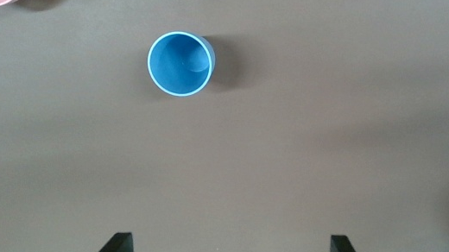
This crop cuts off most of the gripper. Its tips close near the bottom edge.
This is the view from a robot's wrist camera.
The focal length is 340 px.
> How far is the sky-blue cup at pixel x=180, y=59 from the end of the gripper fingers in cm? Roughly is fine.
Approx. 38 centimeters
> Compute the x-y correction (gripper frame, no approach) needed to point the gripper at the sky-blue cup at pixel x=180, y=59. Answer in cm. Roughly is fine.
Left by 10 centimeters, then up by 11 centimeters
